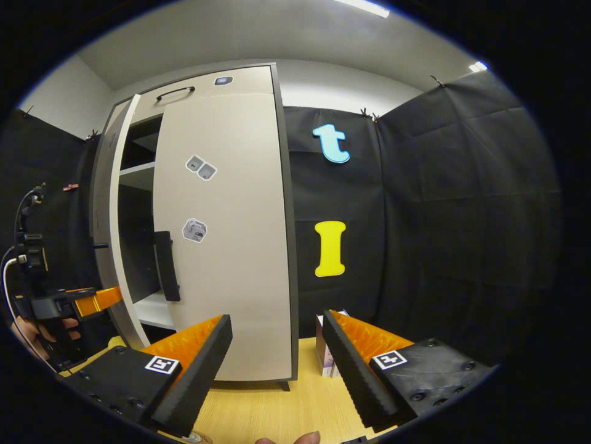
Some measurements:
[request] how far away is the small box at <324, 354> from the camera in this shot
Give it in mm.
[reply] The small box at <324, 354> sits about 476mm away.
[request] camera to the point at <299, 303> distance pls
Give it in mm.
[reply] Somewhere near 952mm.
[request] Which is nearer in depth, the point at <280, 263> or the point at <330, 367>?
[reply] The point at <280, 263> is closer.
